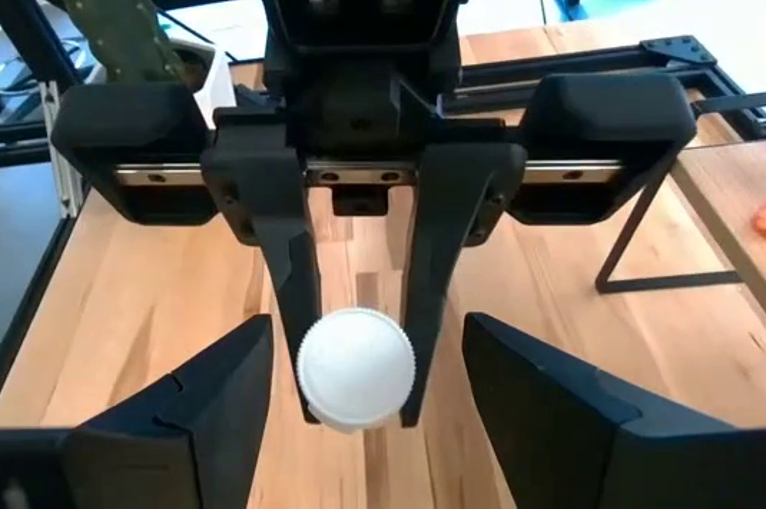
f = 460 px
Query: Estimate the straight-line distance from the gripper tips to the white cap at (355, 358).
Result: 0.9 cm
